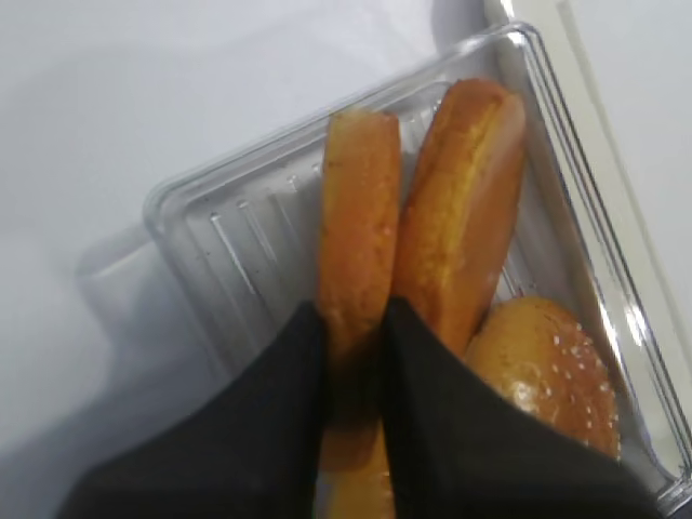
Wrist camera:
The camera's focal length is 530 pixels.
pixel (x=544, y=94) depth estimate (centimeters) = 22.7
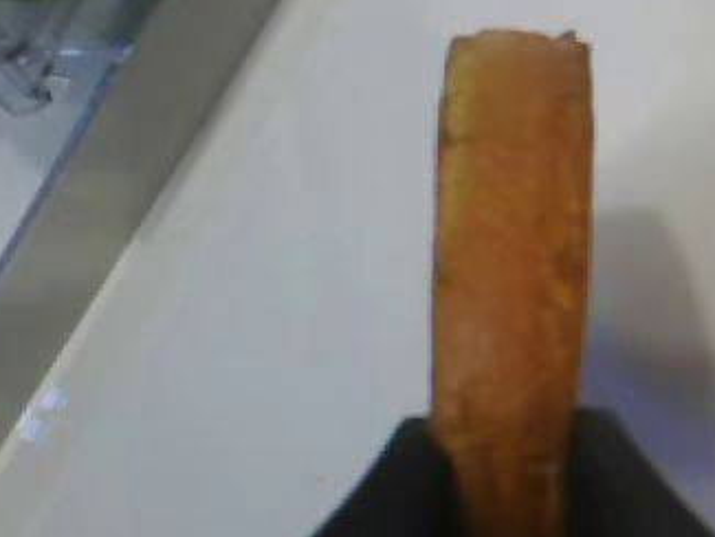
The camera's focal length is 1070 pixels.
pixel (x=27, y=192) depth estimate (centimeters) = 29.8
